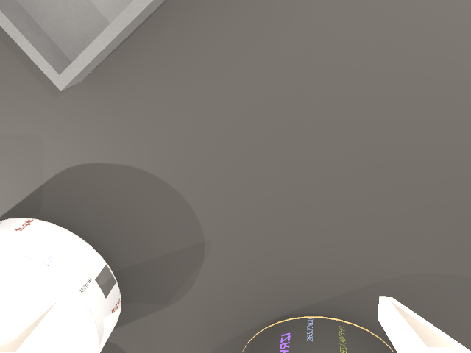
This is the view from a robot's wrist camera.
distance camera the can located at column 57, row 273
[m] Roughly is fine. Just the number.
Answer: 0.19
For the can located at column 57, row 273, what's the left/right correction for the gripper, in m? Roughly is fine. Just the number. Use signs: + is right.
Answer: -0.07
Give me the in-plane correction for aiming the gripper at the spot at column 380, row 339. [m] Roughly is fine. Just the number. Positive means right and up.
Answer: (+0.07, -0.07)
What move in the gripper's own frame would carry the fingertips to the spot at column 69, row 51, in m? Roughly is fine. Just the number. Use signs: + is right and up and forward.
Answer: (-0.06, +0.06, +0.09)
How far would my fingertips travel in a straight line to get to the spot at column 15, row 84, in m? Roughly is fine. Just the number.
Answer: 0.14
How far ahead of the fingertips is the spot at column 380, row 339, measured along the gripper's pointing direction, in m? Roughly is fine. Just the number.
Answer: 0.09
